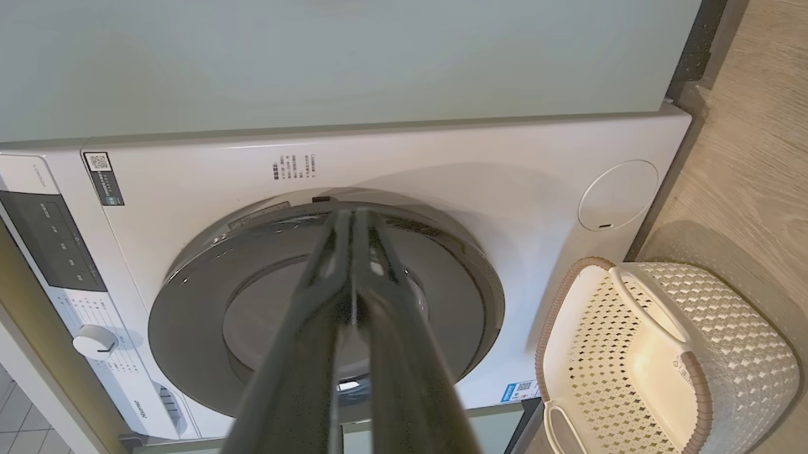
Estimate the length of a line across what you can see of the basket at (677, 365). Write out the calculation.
Actual size: about 31.6 cm
Edge pixels: (536, 365), (799, 365)
Size in pixels = 799 - 536 = 263 px
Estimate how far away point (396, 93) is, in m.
0.419
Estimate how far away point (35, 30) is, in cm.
34.2
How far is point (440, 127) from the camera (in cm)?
44.9
